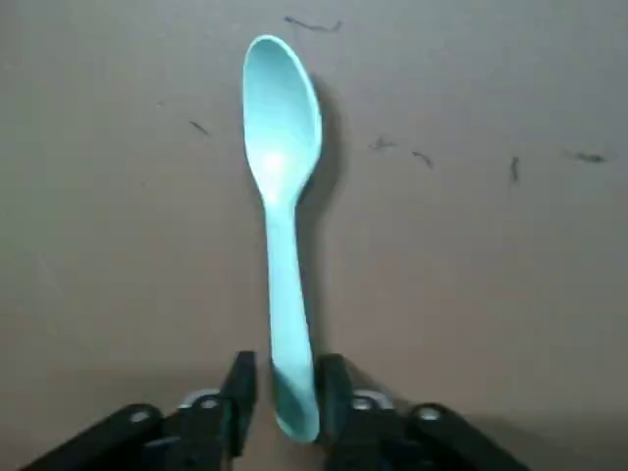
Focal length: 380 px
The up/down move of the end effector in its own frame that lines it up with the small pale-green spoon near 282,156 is 3 in up.
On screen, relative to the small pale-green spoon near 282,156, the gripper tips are lower.
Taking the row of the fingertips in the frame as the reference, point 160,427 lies below it.
